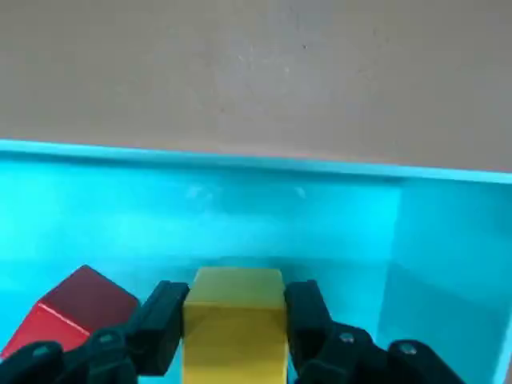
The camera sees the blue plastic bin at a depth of 22.2 centimetres.
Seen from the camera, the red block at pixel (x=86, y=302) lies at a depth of 20.1 centimetres.
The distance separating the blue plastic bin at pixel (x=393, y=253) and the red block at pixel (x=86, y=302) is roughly 21.2 centimetres.
